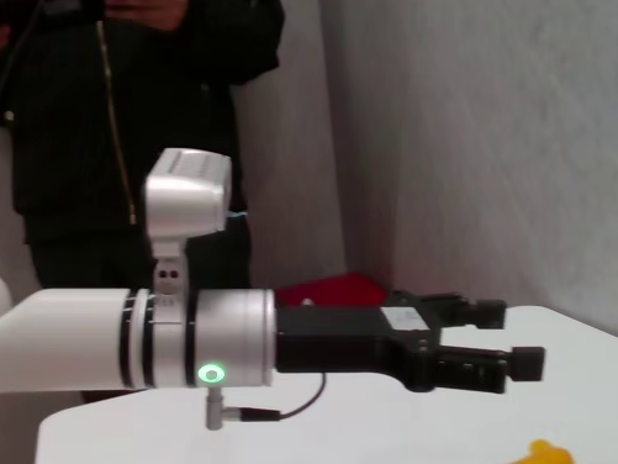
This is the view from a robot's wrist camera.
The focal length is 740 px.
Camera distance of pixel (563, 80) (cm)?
85.6
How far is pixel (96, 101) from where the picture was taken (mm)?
1112
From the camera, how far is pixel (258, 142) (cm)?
152.0
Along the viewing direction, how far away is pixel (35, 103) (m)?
1.118
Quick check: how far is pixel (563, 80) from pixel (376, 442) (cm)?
47.3
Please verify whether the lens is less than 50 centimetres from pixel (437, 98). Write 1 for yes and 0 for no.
0
